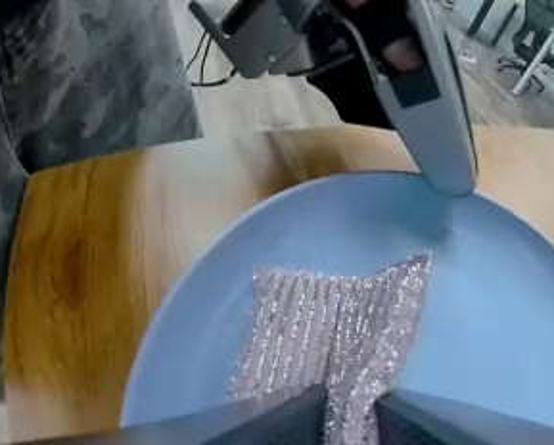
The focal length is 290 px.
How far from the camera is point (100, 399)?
0.107m

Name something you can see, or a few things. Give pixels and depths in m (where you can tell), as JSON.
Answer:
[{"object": "plate", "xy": [518, 311], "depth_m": 0.123}, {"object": "scrubber", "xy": [342, 342]}]

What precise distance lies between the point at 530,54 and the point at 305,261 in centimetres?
342.1

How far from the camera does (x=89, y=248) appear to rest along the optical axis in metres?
0.148

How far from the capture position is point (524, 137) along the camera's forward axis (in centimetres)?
25.7

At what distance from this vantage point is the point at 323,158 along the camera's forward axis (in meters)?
0.198

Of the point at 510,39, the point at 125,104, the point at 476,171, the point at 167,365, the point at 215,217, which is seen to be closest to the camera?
the point at 167,365

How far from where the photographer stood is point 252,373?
0.117m

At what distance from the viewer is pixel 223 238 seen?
122 mm

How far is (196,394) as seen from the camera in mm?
109

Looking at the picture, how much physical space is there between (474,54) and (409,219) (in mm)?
3586

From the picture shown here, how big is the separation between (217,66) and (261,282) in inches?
75.31

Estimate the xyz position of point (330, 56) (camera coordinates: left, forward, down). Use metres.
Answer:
(-0.028, 0.157, -0.098)

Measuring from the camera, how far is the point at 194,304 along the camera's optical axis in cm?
11.3

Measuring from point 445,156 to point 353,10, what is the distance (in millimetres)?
78

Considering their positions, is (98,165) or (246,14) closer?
(246,14)

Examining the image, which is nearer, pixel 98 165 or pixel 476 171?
pixel 476 171

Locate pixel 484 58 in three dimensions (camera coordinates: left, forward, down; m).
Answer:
(-2.169, 2.449, -1.896)
